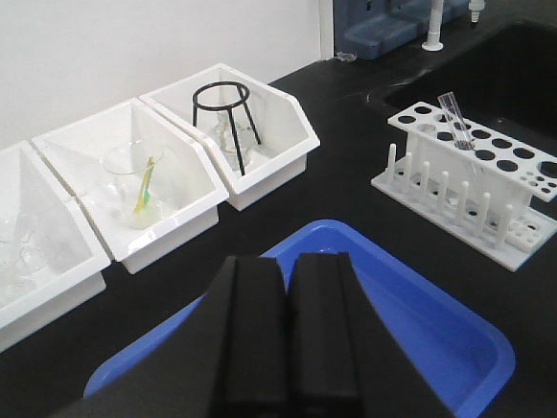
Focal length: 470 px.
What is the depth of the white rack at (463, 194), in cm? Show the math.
Physical size: about 13.7 cm
Edge pixels: (447, 230), (493, 131)
Size in pixels = sqrt((493 - 447)^2 + (230 - 131)^2) = 109 px
Depth = focal length * physical size / size in pixels = 470 * 13.7 / 109 = 59.1 cm
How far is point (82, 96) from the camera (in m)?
0.722
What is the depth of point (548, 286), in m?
0.526
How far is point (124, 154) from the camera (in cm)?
71.6
